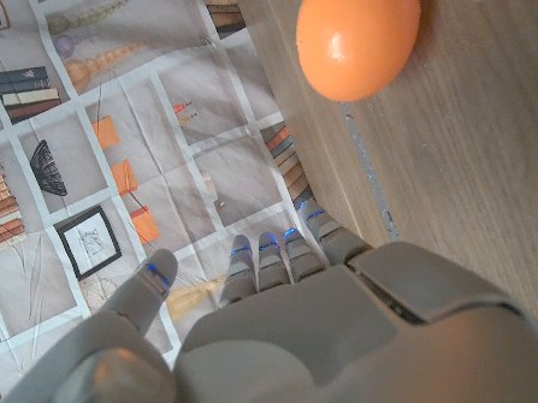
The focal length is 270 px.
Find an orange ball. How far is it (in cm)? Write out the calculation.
Location: (358, 34)
Edges: (299, 50), (411, 50)
Size in the image = 411 − 299 = 112 px
True size ≈ 6.6 cm
Distance from the camera = focal length × true size ÷ size in the image = 270 × 6.6 ÷ 112 = 15.9 cm
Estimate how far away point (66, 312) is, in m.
0.511
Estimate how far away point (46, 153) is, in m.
0.527
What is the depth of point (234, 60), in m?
0.553
